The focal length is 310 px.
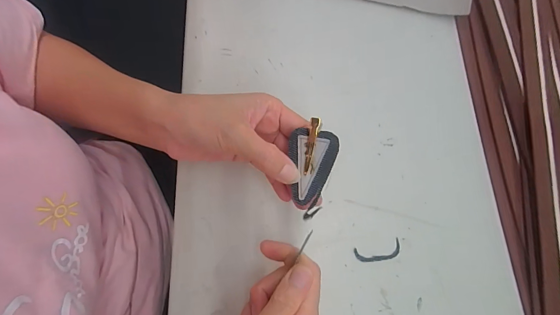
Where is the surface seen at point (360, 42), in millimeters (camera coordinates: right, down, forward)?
(87, -125, 341)

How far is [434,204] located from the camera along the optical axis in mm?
307

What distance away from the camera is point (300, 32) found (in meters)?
0.34

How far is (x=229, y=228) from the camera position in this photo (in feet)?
0.97

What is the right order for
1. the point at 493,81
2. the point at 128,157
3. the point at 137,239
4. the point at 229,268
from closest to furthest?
the point at 229,268, the point at 493,81, the point at 137,239, the point at 128,157

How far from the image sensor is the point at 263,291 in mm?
240

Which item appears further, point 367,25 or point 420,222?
point 367,25

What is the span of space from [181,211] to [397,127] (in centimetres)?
23.7

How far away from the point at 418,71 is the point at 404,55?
0.02 m

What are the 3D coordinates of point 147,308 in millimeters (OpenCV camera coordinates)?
(-159, 181, 368)

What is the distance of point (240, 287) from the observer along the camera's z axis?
0.28 meters

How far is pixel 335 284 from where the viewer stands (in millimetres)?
288

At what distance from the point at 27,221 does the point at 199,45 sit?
0.22 meters

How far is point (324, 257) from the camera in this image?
11.51 inches

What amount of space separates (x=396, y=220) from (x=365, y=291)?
73 mm

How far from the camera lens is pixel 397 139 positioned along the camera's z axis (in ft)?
1.05

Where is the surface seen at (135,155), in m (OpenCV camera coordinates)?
(-0.207, -0.003, 0.445)

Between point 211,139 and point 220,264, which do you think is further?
point 220,264

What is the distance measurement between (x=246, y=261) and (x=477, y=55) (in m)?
0.32

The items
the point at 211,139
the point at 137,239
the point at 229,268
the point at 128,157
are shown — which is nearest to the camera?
the point at 211,139

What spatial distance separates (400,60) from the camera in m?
0.34

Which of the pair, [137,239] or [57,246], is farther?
[137,239]

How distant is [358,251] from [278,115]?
150 millimetres
